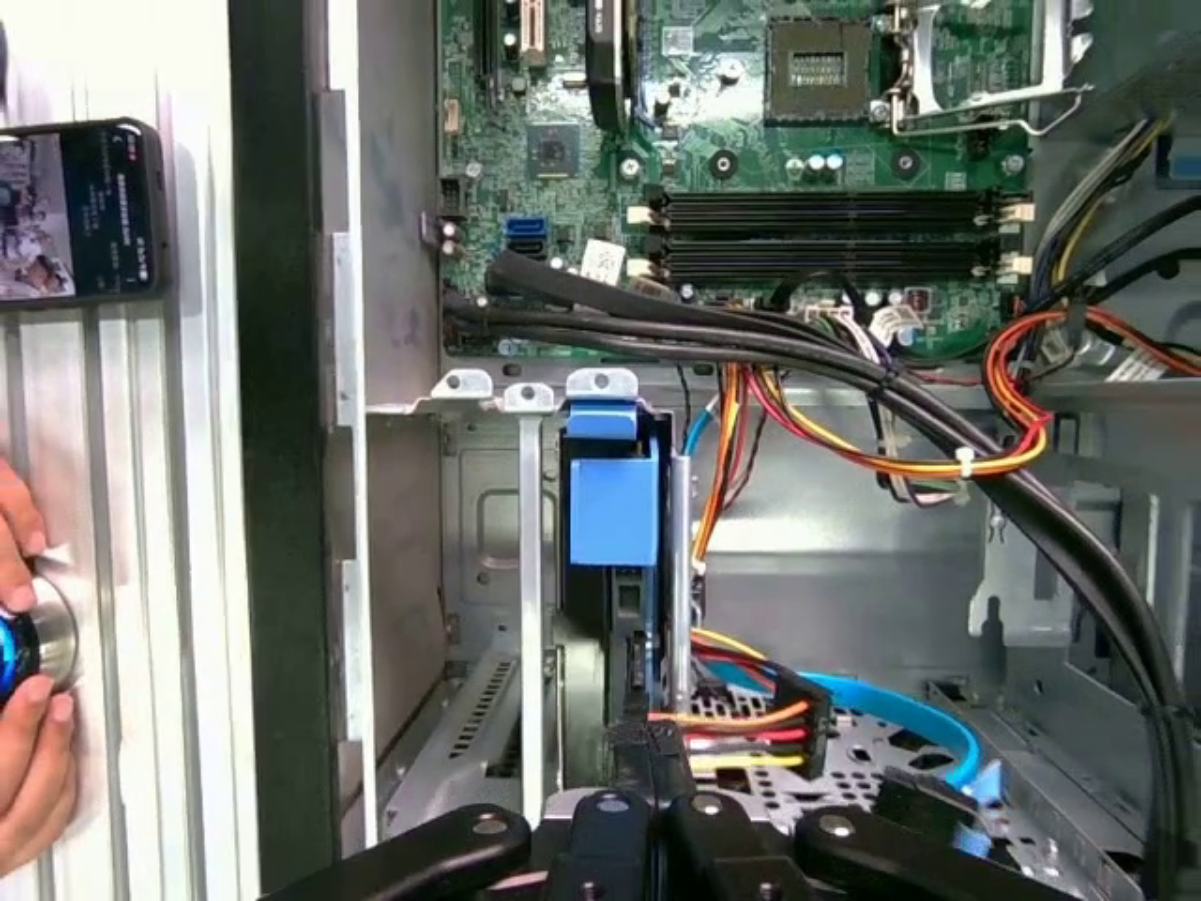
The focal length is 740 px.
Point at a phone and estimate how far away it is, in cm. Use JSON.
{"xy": [81, 183], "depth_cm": 32.9}
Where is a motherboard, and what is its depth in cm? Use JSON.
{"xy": [699, 151], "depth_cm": 30.9}
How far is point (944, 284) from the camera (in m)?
0.309
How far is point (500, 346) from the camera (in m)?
0.312
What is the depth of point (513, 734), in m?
0.255
